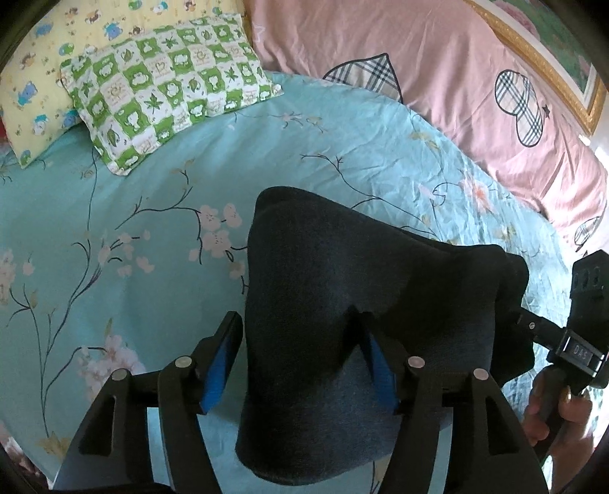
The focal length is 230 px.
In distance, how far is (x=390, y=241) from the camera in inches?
5.51

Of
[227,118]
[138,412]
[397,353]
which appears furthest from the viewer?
[227,118]

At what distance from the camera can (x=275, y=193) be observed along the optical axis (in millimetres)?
135

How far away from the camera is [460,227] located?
283mm

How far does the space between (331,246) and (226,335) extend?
2.69 inches

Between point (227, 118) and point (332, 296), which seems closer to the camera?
point (332, 296)

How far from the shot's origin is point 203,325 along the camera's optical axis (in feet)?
0.483

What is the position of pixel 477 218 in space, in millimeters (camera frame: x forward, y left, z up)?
(314, -305, 64)

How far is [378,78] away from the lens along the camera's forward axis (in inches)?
14.37

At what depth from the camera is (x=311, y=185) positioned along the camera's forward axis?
25.3cm

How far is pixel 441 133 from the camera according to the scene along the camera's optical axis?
399 millimetres

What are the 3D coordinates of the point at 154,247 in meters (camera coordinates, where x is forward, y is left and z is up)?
(0.170, 0.121, 0.007)

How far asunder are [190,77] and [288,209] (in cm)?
30.6

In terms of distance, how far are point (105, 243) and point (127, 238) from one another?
2.5 centimetres

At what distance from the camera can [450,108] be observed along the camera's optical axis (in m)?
0.347

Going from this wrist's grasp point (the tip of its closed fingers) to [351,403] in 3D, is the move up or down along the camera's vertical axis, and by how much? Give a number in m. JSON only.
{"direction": "down", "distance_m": 0.033}

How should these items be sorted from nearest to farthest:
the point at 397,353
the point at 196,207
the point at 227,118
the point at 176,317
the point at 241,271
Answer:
the point at 397,353
the point at 176,317
the point at 241,271
the point at 196,207
the point at 227,118

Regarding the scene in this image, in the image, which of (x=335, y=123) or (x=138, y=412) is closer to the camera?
(x=138, y=412)

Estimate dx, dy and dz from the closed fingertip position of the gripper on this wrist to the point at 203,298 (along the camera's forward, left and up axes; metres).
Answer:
(0.028, 0.069, 0.004)

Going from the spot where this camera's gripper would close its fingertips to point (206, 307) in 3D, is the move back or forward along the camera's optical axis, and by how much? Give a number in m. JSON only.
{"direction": "forward", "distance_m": 0.025}

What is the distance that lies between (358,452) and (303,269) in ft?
0.318

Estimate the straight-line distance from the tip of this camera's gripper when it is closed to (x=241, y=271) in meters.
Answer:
0.069

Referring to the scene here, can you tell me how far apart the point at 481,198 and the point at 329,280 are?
431mm

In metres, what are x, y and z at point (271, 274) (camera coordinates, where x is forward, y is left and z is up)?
(0.112, 0.014, -0.009)

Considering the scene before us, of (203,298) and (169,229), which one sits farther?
(169,229)

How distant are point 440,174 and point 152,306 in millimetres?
451

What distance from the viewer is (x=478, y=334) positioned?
116 mm
